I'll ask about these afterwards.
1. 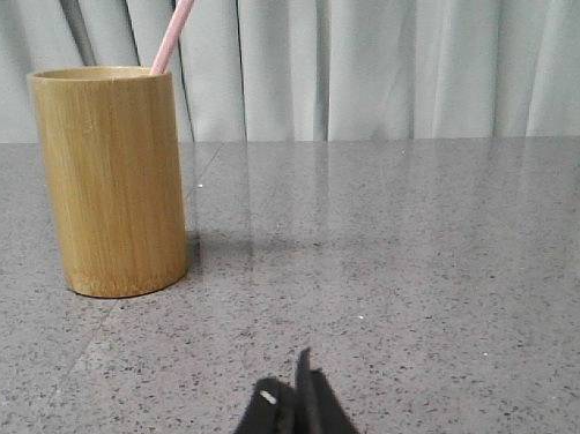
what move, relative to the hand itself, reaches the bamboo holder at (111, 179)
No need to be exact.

left: 10 cm / up: 0 cm / forward: 22 cm

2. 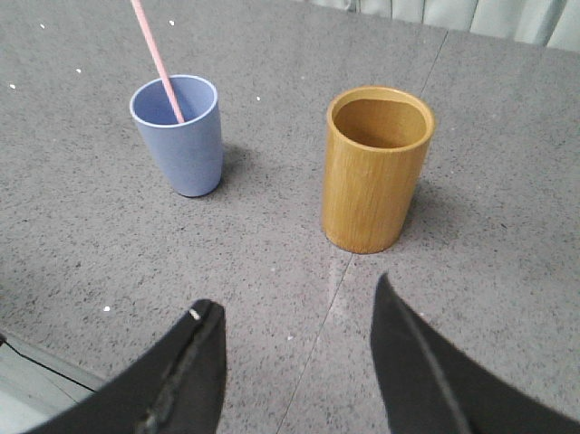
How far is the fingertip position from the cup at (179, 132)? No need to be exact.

30 cm

